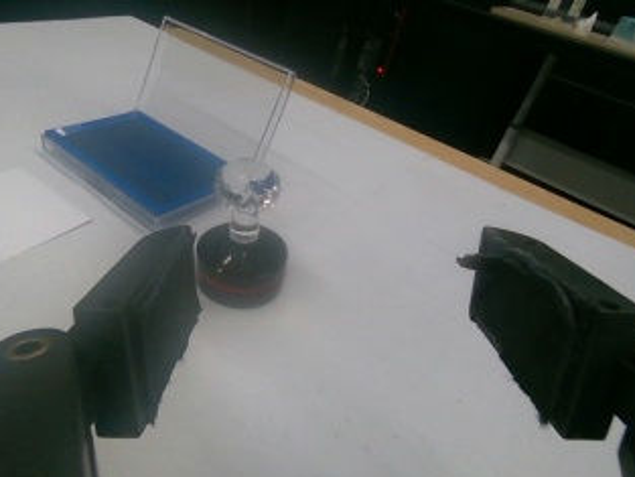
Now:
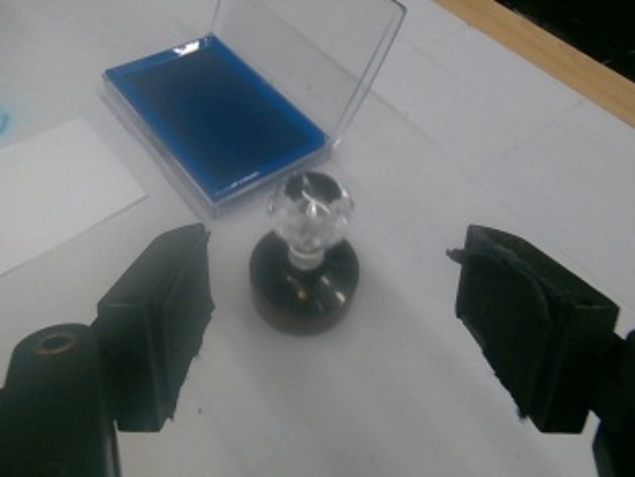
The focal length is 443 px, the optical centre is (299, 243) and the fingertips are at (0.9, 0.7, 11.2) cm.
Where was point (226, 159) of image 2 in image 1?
[163, 187]
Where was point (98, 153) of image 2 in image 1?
[40, 192]
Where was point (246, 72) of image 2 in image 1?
[170, 134]
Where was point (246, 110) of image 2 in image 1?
[175, 157]
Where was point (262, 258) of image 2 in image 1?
[207, 245]
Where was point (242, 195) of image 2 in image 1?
[180, 213]
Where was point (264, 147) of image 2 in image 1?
[194, 180]
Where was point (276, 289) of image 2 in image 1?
[222, 268]
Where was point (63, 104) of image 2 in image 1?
[2, 158]
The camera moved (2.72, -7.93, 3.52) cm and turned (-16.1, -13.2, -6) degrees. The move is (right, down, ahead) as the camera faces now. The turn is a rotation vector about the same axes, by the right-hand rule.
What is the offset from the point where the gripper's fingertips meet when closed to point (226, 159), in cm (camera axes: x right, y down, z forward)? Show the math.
Match in image 1: (163, 187)
Lens distortion: small
Corrected for the turn = (163, 187) rotated by (16.1, 13.2, 6) degrees = (276, 48)
Parallax in y = 48 - 159 = -111 px
Pixels from centre = 48 - 243 = -195 px
Depth = (focal length * move down - pixels from centre * move ahead) / parallax = (443 * (-7.93) - (-195) * 3.52) / (-111) = (-3512.99 - (-686.4)) / (-111) = -2826.59 / (-111) = 25.5 cm
Right of the camera = (x - centre x) * depth / focal length = (226 - 299) * 25.5 / 443 = -4.2 cm
Down from the camera = (y - centre y) * depth / focal length = (159 - 243) * 25.5 / 443 = -4.8 cm
Offset = (right, down, depth) - fingertips = (-4.2, -4.8, 25.5) - (0.9, 0.7, 11.2) = (-5.1, -5.5, 14.3) cm
Between the fingers? no
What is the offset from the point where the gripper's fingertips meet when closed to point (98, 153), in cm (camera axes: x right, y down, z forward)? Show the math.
Match in image 1: (40, 192)
Lens distortion: small
Corrected for the turn = (40, 192) rotated by (16.1, 13.2, 6) degrees = (161, 48)
Parallax in y = 48 - 153 = -105 px
Pixels from centre = 48 - 243 = -195 px
Depth = (focal length * move down - pixels from centre * move ahead) / parallax = (443 * (-7.93) - (-195) * 3.52) / (-105) = (-3512.99 - (-686.4)) / (-105) = -2826.59 / (-105) = 26.9 cm
Right of the camera = (x - centre x) * depth / focal length = (98 - 299) * 26.9 / 443 = -12.2 cm
Down from the camera = (y - centre y) * depth / focal length = (153 - 243) * 26.9 / 443 = -5.5 cm
Offset = (right, down, depth) - fingertips = (-12.2, -5.5, 26.9) - (0.9, 0.7, 11.2) = (-13.1, -6.2, 15.7) cm
Between the fingers? no
